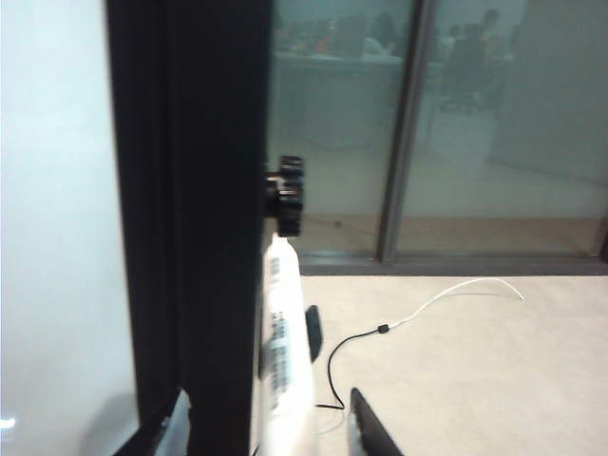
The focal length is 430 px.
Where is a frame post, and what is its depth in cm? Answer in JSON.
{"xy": [189, 189], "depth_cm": 10.1}
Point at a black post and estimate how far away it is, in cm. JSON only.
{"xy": [189, 209], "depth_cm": 10.3}
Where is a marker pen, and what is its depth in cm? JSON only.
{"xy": [284, 332], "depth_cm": 13.2}
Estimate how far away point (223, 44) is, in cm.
8.9
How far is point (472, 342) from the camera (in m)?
1.539
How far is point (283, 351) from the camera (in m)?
0.124
